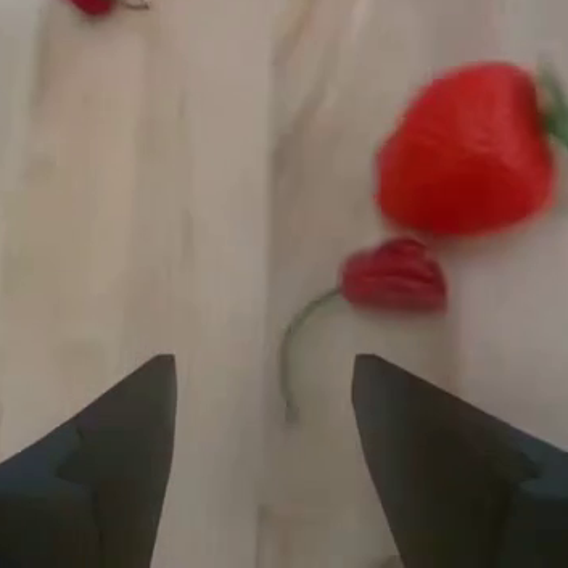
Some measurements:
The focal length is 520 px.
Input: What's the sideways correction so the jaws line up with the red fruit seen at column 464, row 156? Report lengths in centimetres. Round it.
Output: 4cm right
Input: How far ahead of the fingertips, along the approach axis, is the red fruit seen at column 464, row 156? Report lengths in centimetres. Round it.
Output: Roughly 2cm
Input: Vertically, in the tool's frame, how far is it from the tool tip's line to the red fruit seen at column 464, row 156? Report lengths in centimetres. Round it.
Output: 4cm up
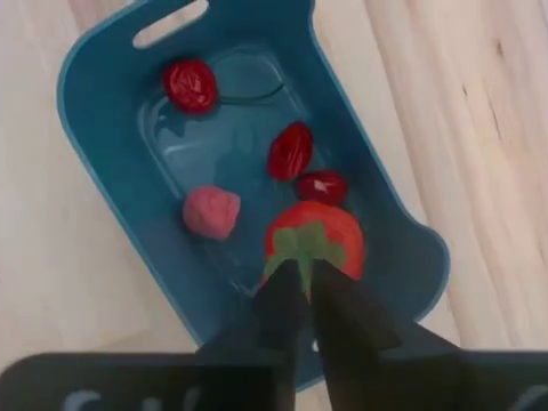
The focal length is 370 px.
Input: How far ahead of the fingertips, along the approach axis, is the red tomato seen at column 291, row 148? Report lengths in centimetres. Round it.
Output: Roughly 8cm
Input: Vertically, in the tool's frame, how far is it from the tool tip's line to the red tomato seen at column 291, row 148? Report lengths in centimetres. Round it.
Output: 2cm up
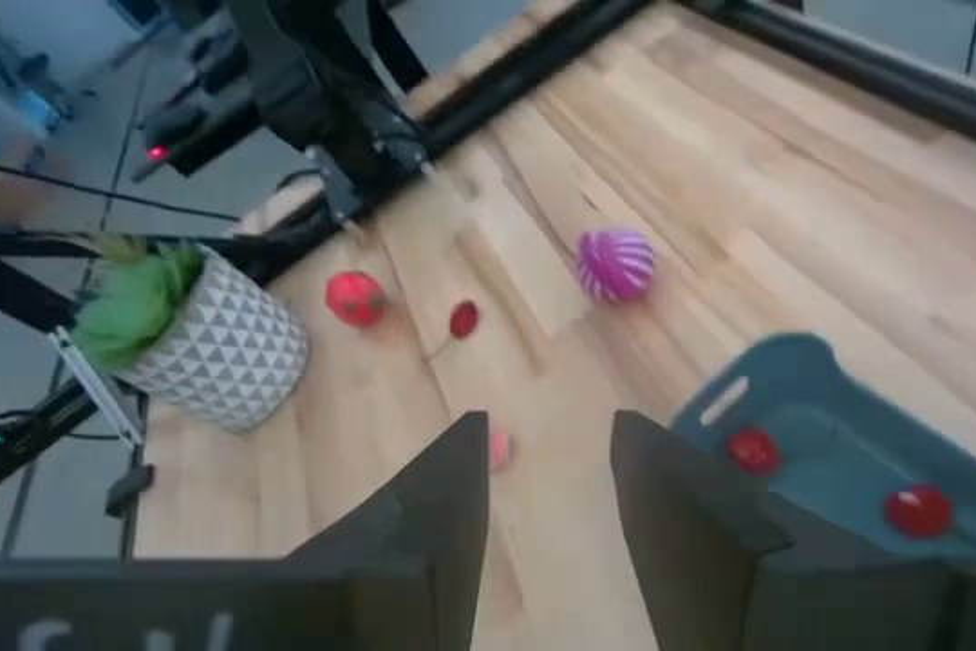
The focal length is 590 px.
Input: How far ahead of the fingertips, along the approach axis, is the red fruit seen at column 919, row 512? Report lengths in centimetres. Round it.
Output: Roughly 12cm
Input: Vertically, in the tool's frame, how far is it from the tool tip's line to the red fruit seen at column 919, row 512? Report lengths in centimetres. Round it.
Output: 11cm down
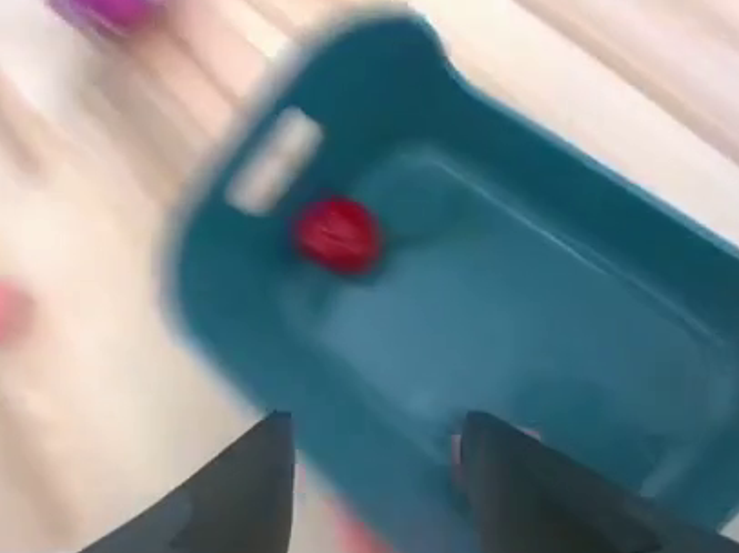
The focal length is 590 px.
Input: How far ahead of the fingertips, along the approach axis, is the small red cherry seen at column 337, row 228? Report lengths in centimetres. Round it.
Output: Roughly 10cm
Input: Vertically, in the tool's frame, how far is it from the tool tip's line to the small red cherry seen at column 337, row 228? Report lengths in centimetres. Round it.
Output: 2cm up
